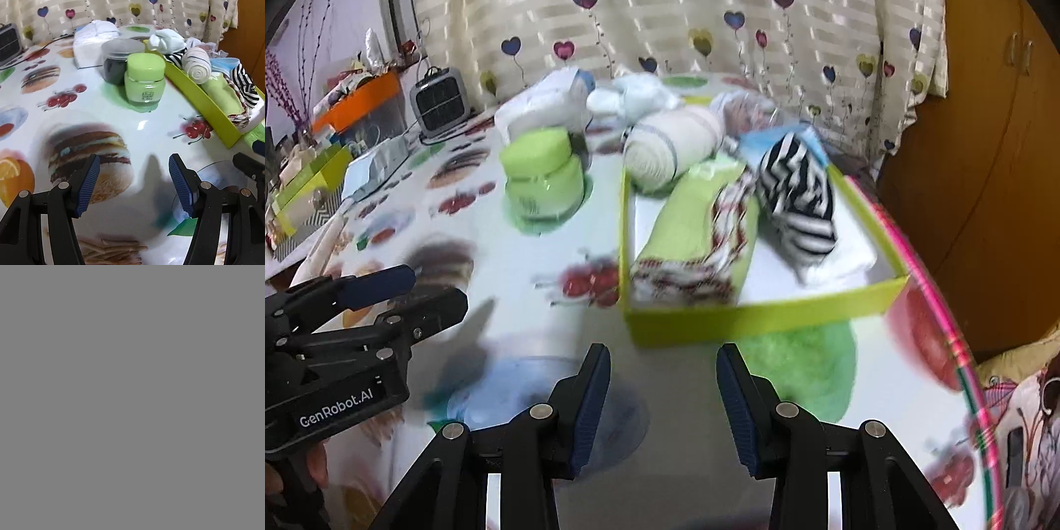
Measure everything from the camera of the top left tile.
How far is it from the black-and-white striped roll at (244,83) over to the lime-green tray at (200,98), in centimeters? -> 9.3
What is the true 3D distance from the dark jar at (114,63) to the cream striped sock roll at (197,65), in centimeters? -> 11.9
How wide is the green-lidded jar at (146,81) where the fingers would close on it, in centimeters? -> 5.1
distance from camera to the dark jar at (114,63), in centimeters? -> 19.9
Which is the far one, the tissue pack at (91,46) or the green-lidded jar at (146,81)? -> tissue pack
